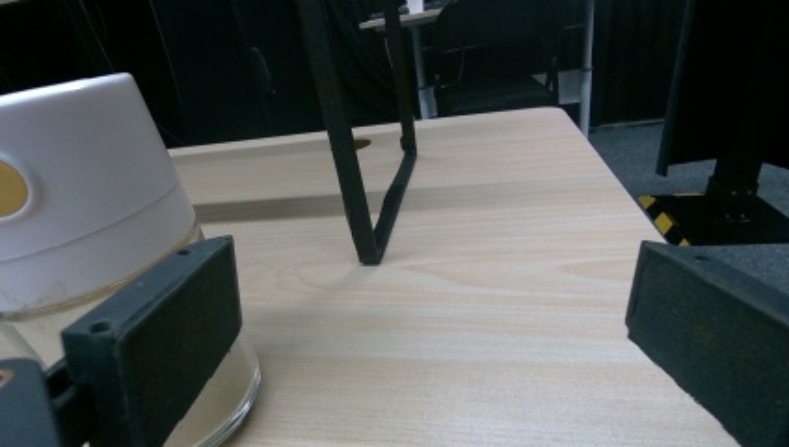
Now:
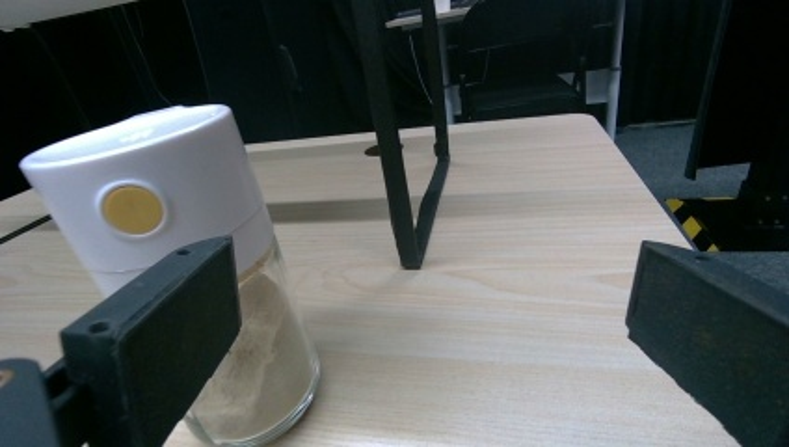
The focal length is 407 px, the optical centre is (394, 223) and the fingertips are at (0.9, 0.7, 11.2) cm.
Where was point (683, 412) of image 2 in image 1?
[652, 407]
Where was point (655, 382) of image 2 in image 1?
[623, 376]
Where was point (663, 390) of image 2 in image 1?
[631, 383]
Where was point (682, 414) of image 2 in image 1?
[650, 409]
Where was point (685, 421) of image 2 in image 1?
[654, 417]
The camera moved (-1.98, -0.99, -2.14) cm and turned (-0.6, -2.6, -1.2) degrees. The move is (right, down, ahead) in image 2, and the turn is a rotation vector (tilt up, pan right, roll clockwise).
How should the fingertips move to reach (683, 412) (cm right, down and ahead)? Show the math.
In image 1: (652, 407)
Lens distortion: small
Without the rotation = (652, 407) rotated by (0.6, 2.6, 1.2) degrees = (673, 413)
Parallax in x = 673 - 683 = -10 px
Pixels from centre = 673 - 394 = 279 px
Depth = (focal length × move right - pixels from centre × move ahead) / parallax = (407 × (-1.98) - 279 × (-2.14)) / (-10) = (-805.86 - (-597.06)) / (-10) = -208.8 / (-10) = 20.9 cm
Right of the camera ≈ 15.0 cm
Down from the camera ≈ 9.8 cm
From the fingertips = (right, down, depth) - fingertips = (15.0, 9.8, 20.9) - (0.9, 0.7, 11.2) = (14.1, 9.1, 9.7) cm
Is that point where the fingertips would close? no
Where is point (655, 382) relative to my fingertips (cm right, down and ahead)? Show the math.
In image 1: (623, 376)
Lens distortion: small, but the parallax is too slight for a reliable depth
Depth by eye ≈ 22.1 cm
Right of the camera ≈ 14.4 cm
Down from the camera ≈ 8.7 cm
From the fingertips = (right, down, depth) - fingertips = (14.4, 8.7, 22.1) - (0.9, 0.7, 11.2) = (13.5, 8.0, 10.9) cm
Is that point where the fingertips would close? no
